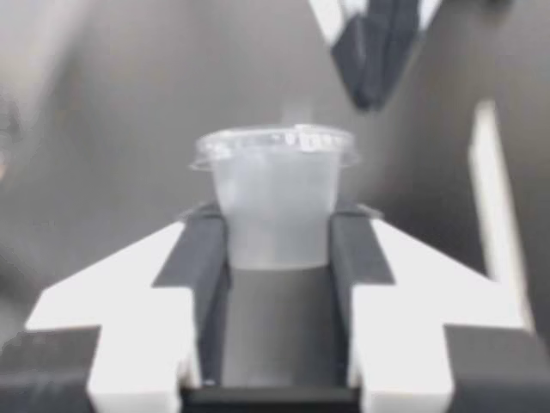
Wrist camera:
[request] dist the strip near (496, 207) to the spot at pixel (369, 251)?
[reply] 20.8 centimetres
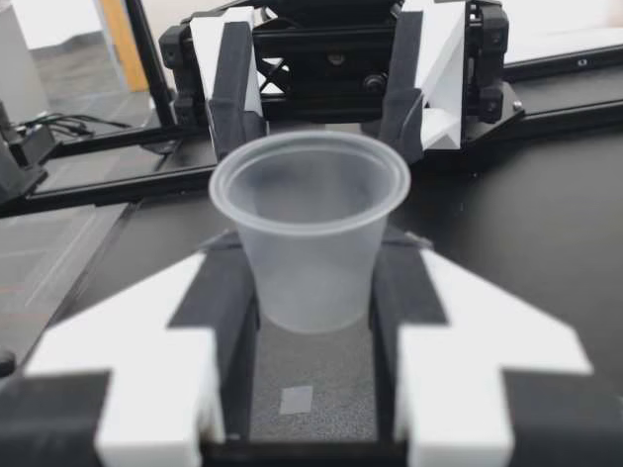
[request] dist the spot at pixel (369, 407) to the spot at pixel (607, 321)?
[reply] 15.3 centimetres
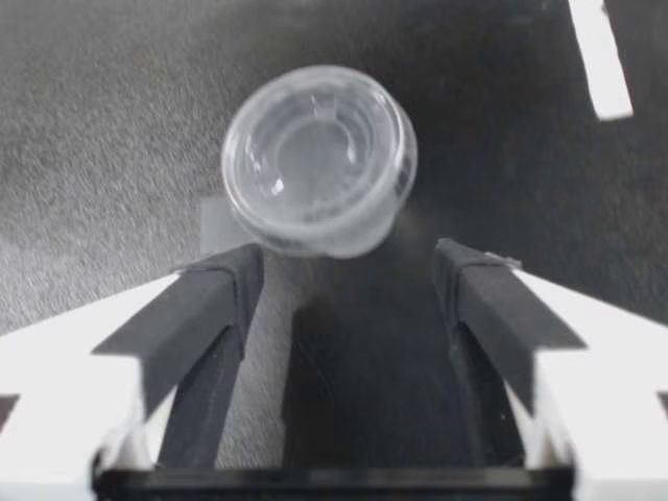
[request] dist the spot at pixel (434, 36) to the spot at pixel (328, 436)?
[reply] 12.0 centimetres
